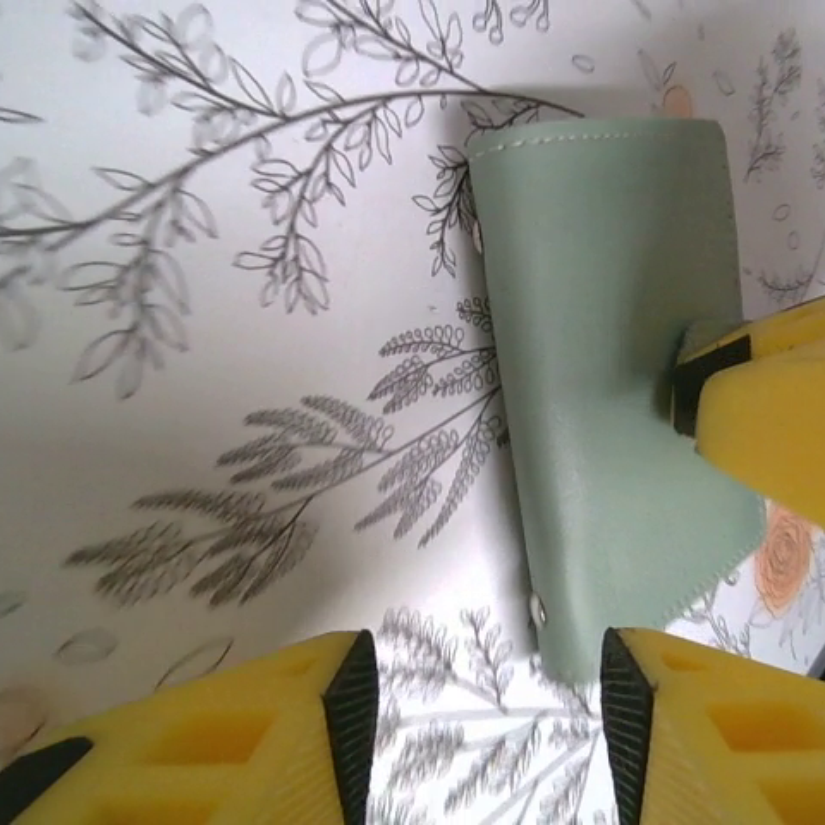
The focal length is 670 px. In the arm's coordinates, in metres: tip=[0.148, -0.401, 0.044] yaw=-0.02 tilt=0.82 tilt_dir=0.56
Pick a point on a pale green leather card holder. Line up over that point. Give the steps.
Pale green leather card holder: at (605, 215)
Where the gripper would land: (375, 609)
Gap right in the image ≈ 0.042 m
Gap up in the image ≈ 0.070 m
Image right, in the arm's axes = (cos(yaw), sin(yaw)) = (cos(-0.02), sin(-0.02)) = (1.000, -0.020)
Image up, in the arm's axes = (-sin(yaw), cos(yaw)) = (0.020, 1.000)
Move = gap right * image right + gap up * image up = 0.042 * (1.000, -0.020) + 0.070 * (0.020, 1.000) = (0.043, 0.069) m
New position = tip + move = (0.148, -0.401) + (0.043, 0.069) = (0.191, -0.332) m
Length of the move = sqrt(0.043^2 + 0.069^2) = 0.081 m
Lined up already (within 0.02 m)? 0.081 >= 0.02, so no
